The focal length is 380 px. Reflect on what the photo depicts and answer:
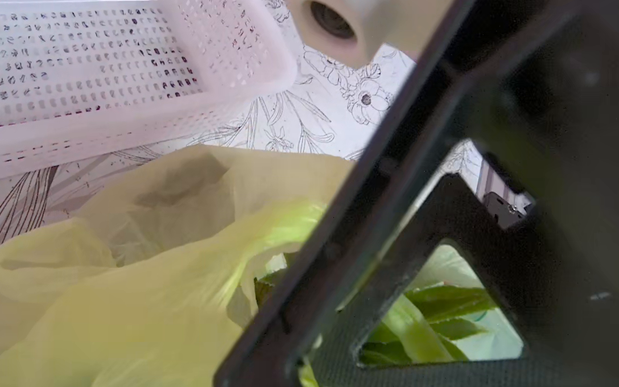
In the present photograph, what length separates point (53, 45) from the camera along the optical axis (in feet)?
1.170

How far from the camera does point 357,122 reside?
0.534 metres

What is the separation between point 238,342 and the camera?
0.072m

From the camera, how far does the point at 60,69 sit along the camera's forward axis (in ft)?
1.143

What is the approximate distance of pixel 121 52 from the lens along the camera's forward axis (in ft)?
1.293

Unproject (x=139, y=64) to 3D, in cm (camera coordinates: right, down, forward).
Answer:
(-19.1, -13.5, 39.9)

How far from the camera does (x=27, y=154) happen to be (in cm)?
25.4

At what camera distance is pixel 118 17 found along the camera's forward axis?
41.3 cm

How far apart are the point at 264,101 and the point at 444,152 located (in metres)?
0.428

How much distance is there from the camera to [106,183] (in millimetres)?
324

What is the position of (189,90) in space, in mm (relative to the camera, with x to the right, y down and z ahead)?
(-139, -110, 417)

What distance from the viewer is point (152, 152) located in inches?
14.17

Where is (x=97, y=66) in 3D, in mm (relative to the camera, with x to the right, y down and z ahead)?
(-226, -126, 371)
